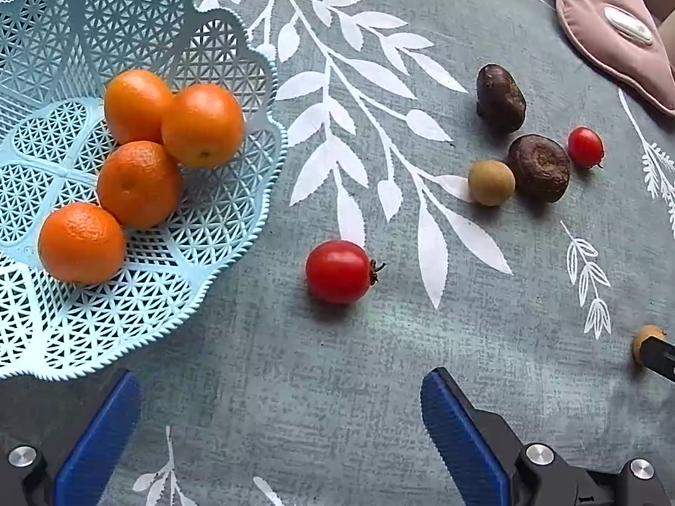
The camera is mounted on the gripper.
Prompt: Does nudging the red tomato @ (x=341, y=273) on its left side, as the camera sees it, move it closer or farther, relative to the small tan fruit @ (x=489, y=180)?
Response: closer

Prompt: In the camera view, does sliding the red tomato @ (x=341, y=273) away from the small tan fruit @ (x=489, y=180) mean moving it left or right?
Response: left

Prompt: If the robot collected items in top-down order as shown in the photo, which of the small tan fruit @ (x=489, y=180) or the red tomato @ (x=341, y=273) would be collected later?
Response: the red tomato

